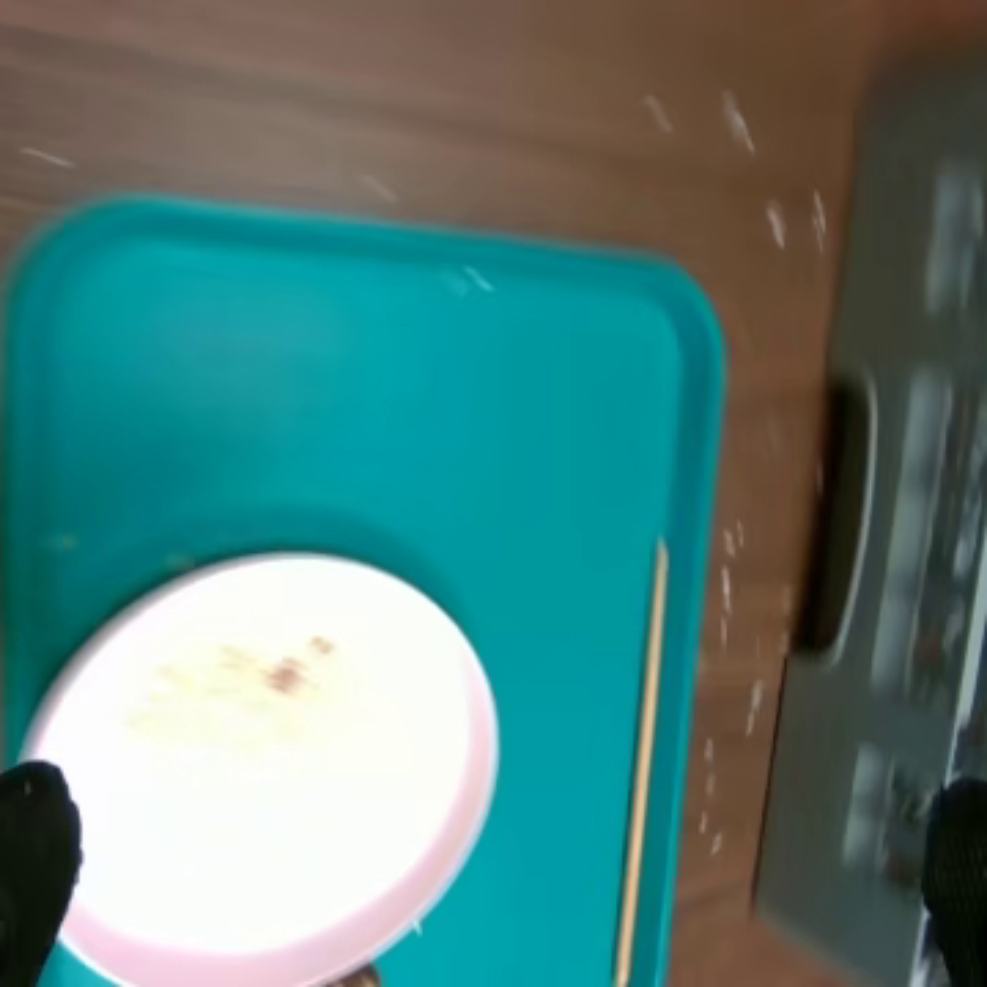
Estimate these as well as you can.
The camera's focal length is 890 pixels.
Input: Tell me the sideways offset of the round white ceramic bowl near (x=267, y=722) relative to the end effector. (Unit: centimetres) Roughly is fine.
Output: Left: 10 centimetres.
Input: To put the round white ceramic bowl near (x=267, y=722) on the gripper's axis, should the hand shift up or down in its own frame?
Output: Down.
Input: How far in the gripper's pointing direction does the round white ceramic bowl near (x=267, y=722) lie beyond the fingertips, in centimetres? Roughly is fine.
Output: 21 centimetres.
